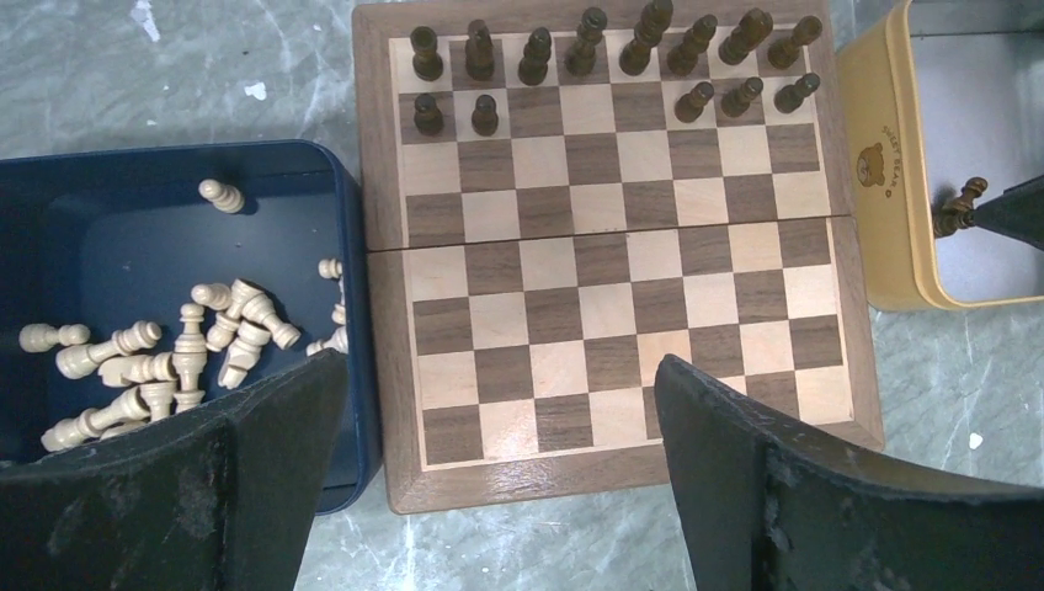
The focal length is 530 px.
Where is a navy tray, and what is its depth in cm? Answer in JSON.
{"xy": [113, 234], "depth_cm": 30.3}
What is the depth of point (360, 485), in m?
0.250
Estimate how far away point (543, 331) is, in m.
0.297
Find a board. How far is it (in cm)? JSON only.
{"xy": [603, 239], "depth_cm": 30.3}
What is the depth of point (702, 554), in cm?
11.1
